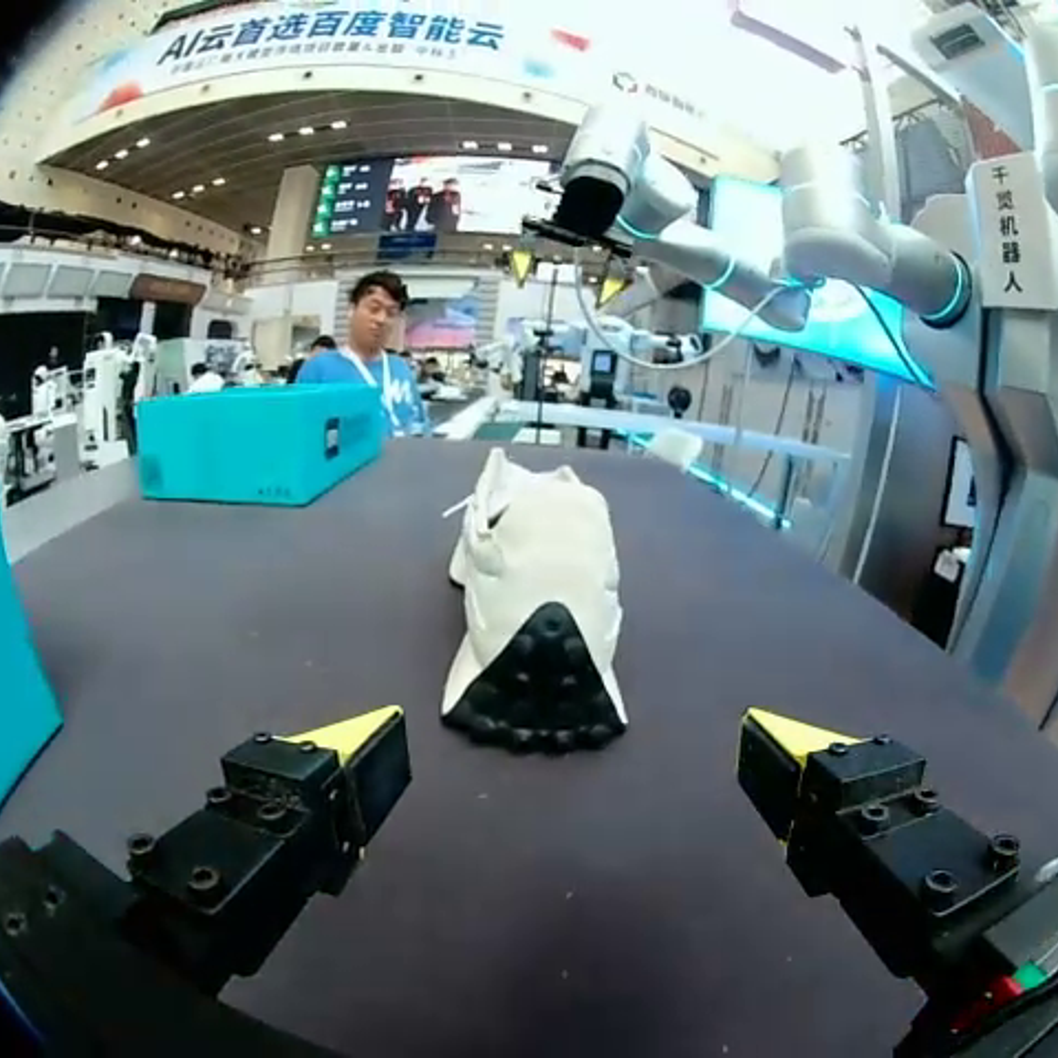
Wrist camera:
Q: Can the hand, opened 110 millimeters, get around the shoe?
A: Yep
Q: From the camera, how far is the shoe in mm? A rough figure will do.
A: 185 millimeters
